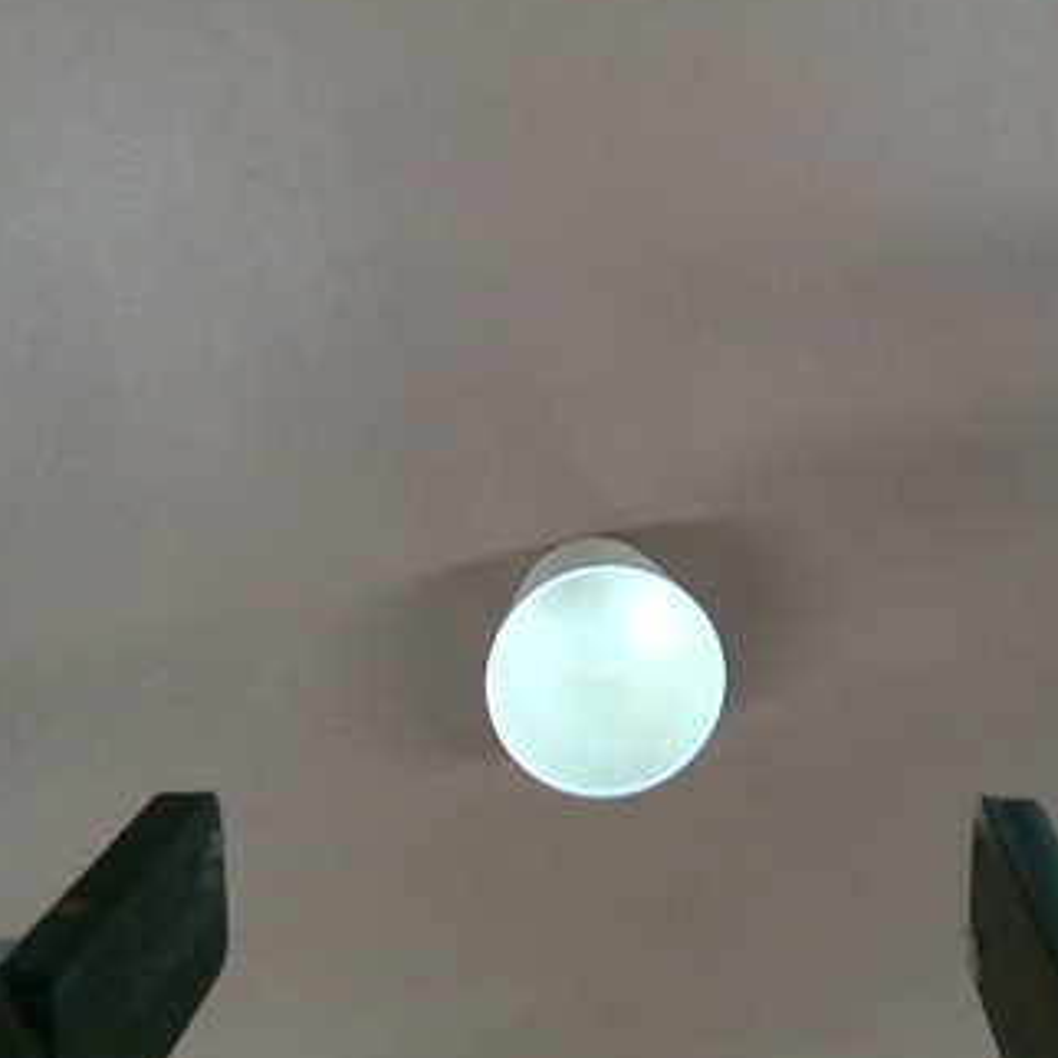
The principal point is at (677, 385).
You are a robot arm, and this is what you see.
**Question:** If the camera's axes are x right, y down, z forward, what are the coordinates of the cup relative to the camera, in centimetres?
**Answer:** (-1.3, 10.4, 41.2)

